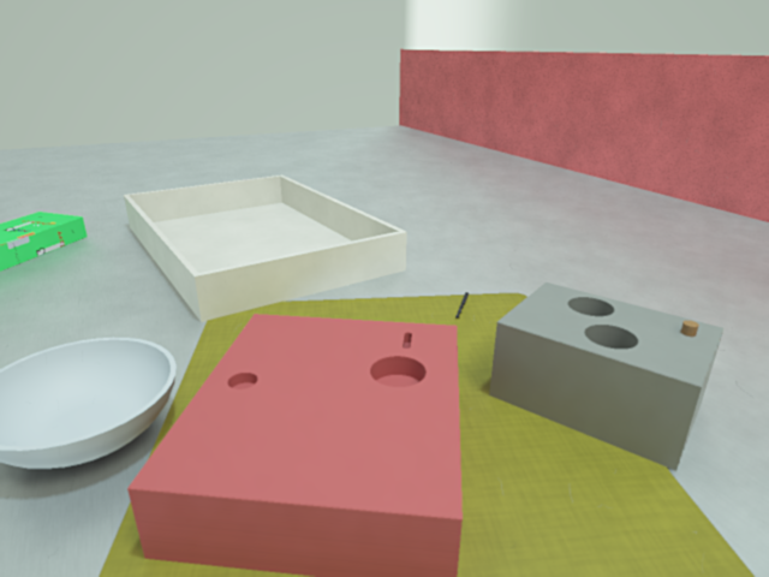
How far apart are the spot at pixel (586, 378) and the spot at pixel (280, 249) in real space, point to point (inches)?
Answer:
15 inches
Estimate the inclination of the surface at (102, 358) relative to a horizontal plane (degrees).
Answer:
62 degrees
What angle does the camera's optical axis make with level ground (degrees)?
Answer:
24 degrees
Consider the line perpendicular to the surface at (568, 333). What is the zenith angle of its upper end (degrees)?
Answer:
0 degrees
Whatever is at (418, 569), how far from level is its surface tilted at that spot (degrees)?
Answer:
90 degrees
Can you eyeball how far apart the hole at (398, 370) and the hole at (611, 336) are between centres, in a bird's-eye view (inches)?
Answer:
5 inches
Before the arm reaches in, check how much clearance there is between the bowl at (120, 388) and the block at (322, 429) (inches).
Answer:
1 inch
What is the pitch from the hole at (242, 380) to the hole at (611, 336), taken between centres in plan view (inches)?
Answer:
9 inches
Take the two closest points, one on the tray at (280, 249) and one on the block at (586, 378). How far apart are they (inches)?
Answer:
7 inches
